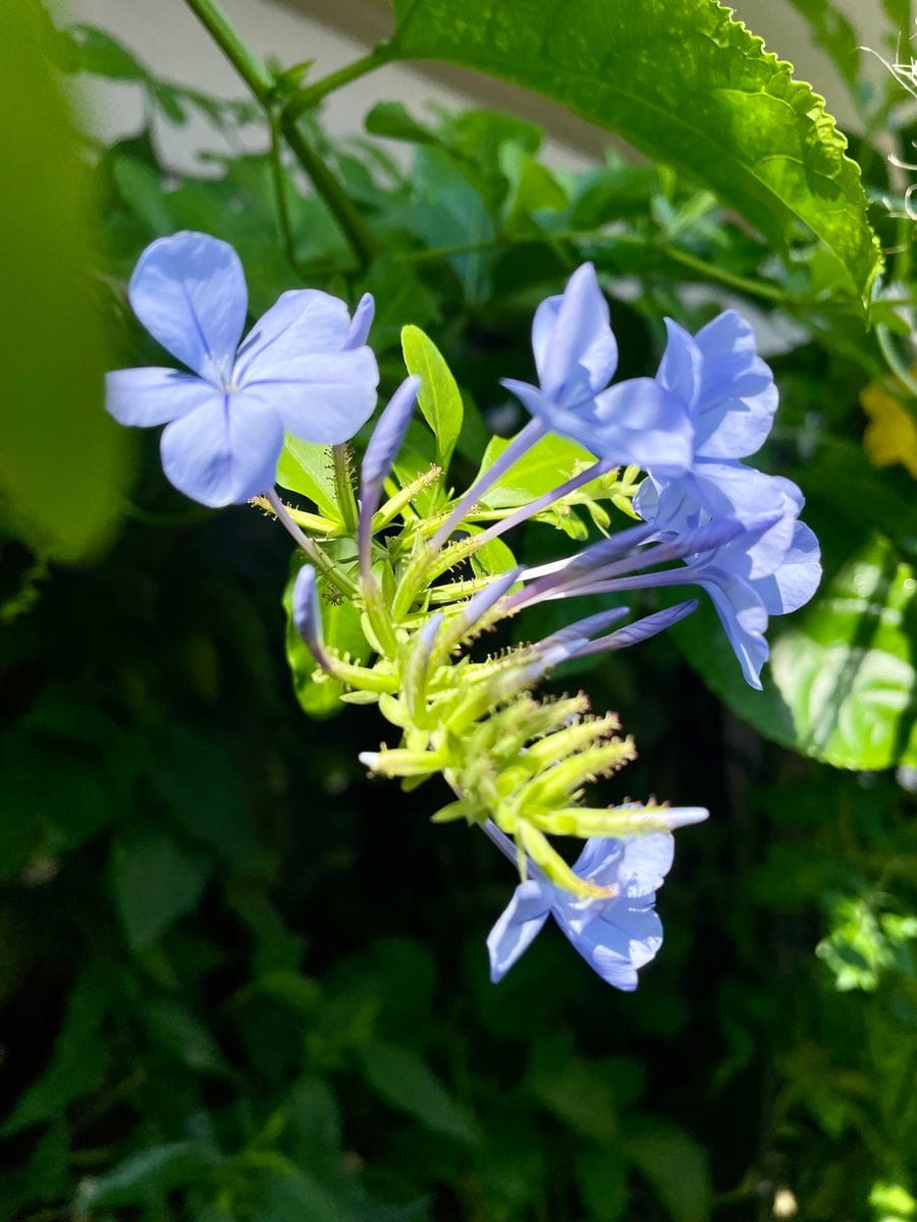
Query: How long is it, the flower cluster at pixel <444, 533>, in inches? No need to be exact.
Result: 4 inches.
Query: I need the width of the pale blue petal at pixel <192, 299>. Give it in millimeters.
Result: 13 millimeters.
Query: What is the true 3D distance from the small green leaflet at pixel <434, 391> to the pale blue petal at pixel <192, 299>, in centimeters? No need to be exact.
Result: 4 centimeters.
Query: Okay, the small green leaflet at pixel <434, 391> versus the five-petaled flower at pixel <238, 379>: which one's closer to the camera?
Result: The five-petaled flower.
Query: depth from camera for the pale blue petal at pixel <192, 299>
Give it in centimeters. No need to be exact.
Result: 16 centimeters.
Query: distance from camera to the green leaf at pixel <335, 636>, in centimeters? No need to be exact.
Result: 20 centimeters.
